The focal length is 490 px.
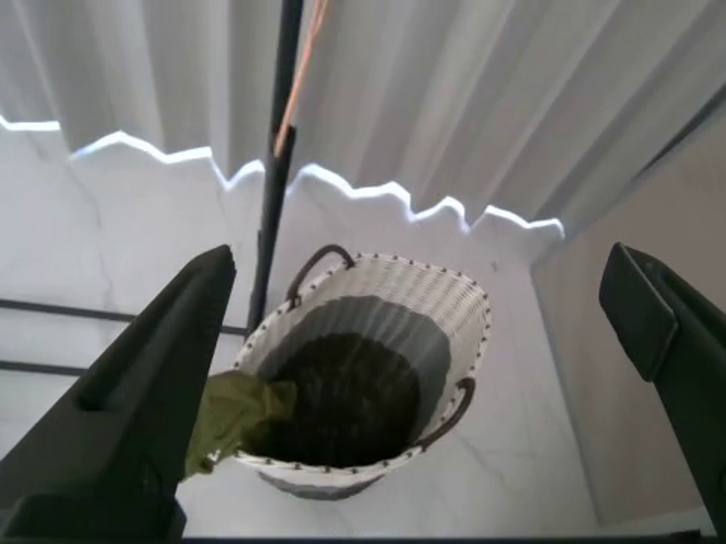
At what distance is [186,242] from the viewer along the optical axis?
1.343 meters

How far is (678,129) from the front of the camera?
1.304 metres

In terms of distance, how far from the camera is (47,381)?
108.6cm

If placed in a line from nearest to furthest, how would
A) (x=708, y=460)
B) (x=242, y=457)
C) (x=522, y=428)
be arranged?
(x=708, y=460)
(x=242, y=457)
(x=522, y=428)

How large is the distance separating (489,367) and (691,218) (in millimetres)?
626

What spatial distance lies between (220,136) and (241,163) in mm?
108

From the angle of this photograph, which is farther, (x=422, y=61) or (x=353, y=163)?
(x=353, y=163)

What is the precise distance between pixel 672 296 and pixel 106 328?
1240 millimetres

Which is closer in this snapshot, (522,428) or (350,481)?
(350,481)

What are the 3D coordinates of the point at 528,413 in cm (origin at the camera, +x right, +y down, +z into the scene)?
(45.4, 38.7, 132.0)

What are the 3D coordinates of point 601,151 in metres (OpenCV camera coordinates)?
(0.701, -0.354, 1.410)

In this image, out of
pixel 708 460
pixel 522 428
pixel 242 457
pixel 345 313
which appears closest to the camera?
pixel 708 460

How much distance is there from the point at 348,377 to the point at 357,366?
0.123 feet

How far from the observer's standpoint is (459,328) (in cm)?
99.2

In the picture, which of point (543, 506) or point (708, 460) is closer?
point (708, 460)

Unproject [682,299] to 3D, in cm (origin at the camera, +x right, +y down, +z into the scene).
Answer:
(10.5, 0.9, 15.6)

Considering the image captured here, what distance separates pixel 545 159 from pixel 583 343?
21.42 inches

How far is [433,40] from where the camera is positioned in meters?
1.166

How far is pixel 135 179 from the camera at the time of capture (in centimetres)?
141.0

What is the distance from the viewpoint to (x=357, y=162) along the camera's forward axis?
1.486m

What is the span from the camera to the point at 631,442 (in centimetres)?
114.8

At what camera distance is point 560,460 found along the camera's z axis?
4.173 feet

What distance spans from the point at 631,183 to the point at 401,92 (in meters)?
0.752
